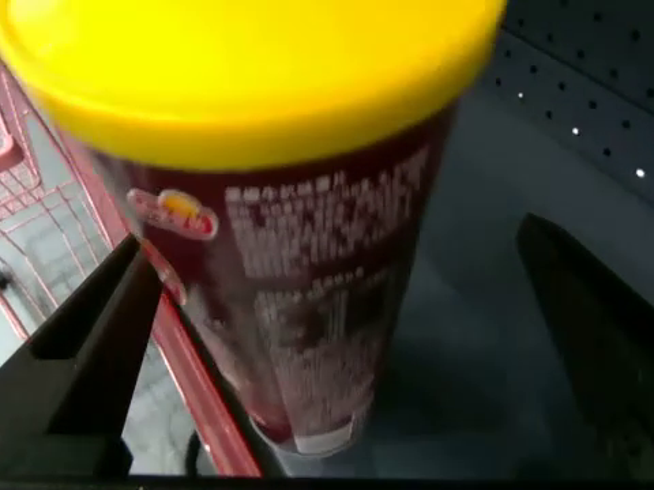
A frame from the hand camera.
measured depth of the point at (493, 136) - 34.1 centimeters
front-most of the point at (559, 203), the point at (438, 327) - The point at (438, 327)
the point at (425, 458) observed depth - 21.2 centimeters
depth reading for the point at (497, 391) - 23.0 centimeters
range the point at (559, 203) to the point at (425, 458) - 19.0 centimeters
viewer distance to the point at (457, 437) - 21.7 centimeters
